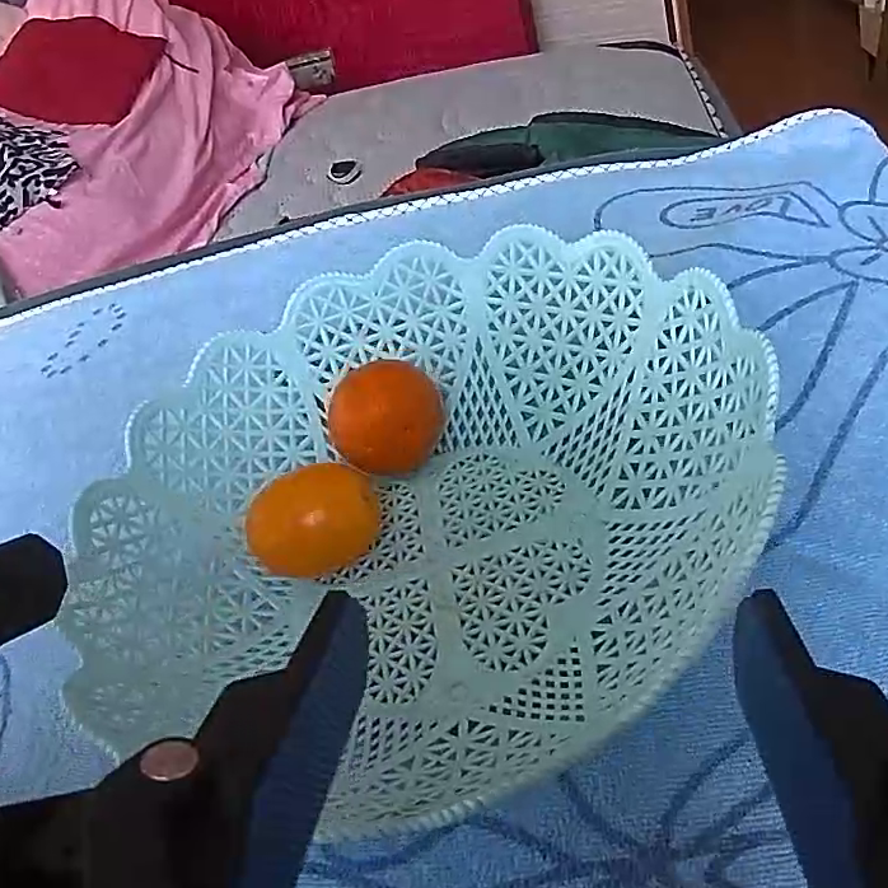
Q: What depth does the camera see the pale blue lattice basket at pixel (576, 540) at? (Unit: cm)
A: 23.8cm.
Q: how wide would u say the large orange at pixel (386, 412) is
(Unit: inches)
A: 1.6in.
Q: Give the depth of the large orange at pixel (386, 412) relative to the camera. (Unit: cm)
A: 26.1cm.
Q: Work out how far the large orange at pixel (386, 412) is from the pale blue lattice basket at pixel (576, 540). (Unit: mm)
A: 78mm.
